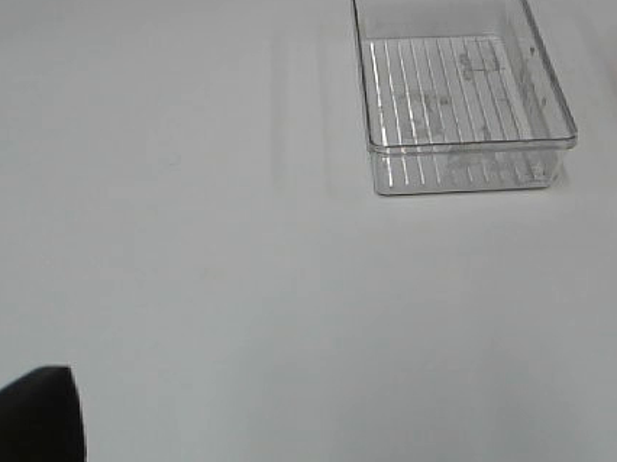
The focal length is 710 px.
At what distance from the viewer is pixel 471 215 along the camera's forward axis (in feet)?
1.522

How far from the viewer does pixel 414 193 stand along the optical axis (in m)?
0.478

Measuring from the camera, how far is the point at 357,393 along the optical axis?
0.386 meters

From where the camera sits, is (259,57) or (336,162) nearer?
(336,162)

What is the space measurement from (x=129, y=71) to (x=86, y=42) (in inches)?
2.13

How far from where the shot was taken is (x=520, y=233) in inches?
17.82

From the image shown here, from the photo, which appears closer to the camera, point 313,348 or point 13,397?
point 13,397

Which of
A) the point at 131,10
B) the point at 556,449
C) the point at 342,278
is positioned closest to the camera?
the point at 556,449

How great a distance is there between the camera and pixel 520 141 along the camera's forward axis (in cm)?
44.0

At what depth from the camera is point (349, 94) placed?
1.787 ft

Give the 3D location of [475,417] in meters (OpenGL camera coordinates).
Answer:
(0.088, -0.099, -0.373)

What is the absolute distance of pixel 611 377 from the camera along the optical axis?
15.14 inches

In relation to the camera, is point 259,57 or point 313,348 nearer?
point 313,348

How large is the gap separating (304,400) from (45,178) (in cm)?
24.2

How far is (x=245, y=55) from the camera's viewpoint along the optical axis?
1.894 ft

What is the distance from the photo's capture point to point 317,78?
557 millimetres

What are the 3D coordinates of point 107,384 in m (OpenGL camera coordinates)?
(-0.107, -0.082, -0.397)

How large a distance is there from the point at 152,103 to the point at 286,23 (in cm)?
13.8

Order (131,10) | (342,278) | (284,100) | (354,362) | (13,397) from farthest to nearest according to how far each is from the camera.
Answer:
1. (131,10)
2. (284,100)
3. (342,278)
4. (354,362)
5. (13,397)

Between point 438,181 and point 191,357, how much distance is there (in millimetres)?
196

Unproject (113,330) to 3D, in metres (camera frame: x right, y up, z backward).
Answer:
(-0.110, -0.057, -0.418)

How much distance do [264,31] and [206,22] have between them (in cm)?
5.0

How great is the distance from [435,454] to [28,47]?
0.449 metres
